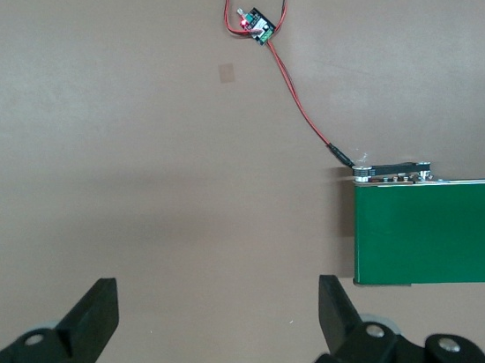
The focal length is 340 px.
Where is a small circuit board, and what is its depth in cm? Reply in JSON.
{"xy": [253, 19], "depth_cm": 53.2}
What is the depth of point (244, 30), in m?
0.538
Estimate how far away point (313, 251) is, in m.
0.575
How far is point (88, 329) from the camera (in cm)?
12.2
